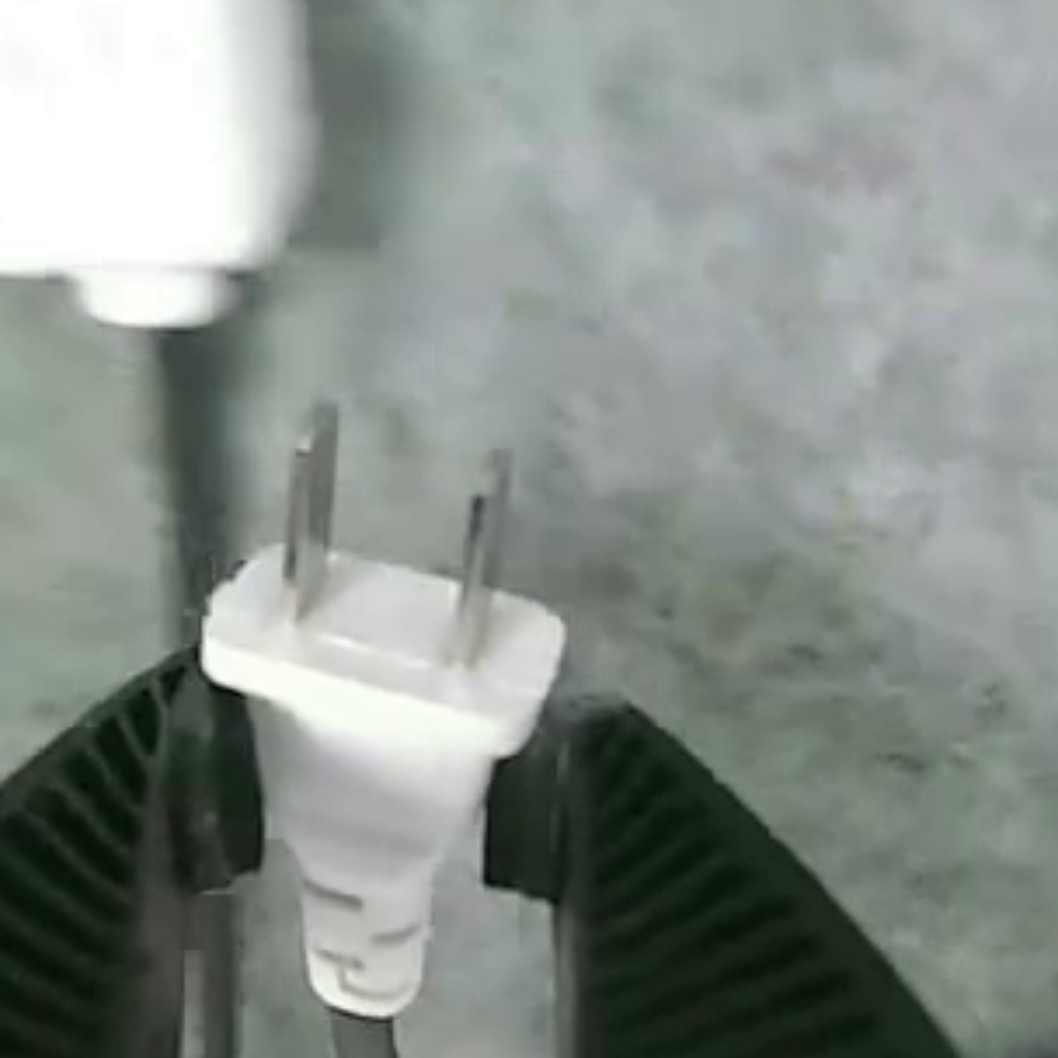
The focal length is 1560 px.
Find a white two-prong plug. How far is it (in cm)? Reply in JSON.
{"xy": [401, 676], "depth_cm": 11.8}
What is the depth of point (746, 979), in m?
0.093
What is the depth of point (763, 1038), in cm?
8.9
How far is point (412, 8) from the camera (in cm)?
12.5
